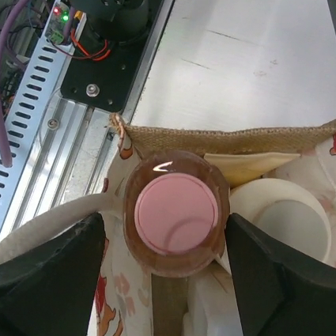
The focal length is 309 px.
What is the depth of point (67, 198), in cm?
32.0
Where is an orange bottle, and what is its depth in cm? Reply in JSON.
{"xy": [175, 214], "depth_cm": 11.1}
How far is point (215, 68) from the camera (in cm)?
32.7
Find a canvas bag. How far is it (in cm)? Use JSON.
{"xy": [230, 139], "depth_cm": 16.9}
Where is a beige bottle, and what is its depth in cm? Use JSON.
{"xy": [281, 220], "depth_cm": 16.0}
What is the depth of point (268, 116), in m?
0.320
